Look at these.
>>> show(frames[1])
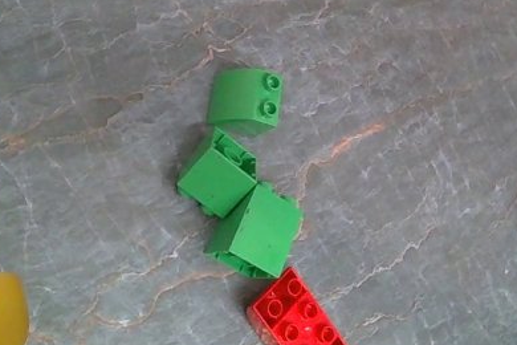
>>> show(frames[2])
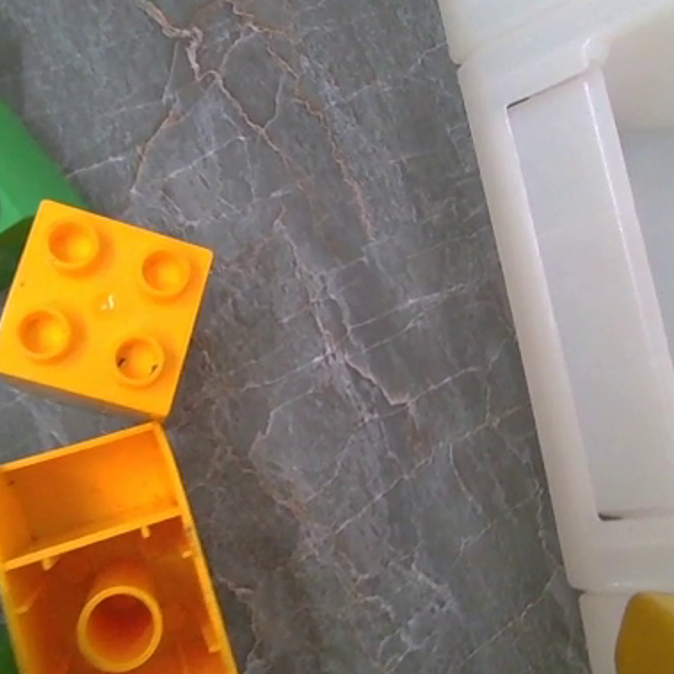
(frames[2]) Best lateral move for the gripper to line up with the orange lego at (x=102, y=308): left.
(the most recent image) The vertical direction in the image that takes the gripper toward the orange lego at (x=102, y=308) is up.
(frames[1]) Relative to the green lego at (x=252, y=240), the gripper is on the right.
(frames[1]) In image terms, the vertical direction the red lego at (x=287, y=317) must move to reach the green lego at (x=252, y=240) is up.
